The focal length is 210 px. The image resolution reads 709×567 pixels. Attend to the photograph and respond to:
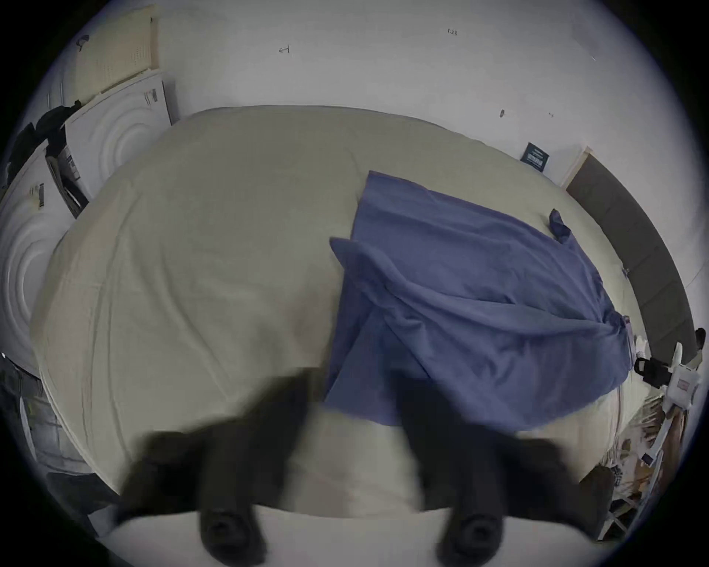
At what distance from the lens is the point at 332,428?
12.9cm

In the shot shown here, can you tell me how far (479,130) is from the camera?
26.63 inches

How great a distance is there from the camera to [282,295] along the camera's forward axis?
18.0cm

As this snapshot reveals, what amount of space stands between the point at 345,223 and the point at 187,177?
32.2cm

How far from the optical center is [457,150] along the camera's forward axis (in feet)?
1.618

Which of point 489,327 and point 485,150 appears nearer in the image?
point 489,327

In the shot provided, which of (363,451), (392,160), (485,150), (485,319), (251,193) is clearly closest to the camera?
(363,451)

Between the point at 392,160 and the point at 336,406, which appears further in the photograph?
the point at 392,160

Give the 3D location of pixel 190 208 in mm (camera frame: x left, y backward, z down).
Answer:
(236, -226, -108)

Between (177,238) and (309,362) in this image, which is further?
(177,238)

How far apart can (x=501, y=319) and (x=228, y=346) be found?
253mm

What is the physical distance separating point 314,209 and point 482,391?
0.263 metres

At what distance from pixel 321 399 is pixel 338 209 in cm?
21.0

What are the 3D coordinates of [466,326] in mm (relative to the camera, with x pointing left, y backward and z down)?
(-101, -169, 38)

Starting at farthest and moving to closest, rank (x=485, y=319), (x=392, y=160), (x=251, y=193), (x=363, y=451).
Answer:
1. (x=392, y=160)
2. (x=251, y=193)
3. (x=485, y=319)
4. (x=363, y=451)

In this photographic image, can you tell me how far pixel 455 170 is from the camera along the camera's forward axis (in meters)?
0.384

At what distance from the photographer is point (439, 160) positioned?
1.314 ft

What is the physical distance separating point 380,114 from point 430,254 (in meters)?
0.734

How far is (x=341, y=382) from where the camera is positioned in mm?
140

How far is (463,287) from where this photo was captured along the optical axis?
0.206 m

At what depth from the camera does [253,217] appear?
226 mm

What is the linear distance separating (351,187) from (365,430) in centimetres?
28.8

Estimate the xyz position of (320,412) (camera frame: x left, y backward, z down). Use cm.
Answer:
(2.4, -12.9, 9.1)
